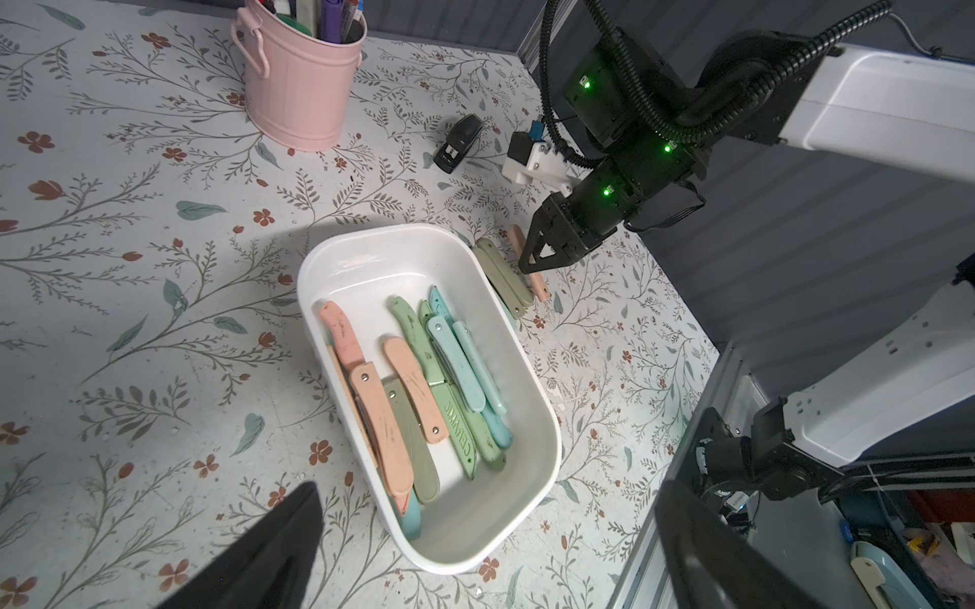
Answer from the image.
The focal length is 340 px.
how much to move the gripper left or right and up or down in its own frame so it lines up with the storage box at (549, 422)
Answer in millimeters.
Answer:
right: 57; down: 141
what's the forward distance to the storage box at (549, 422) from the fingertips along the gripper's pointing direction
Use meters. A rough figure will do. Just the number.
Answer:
0.17
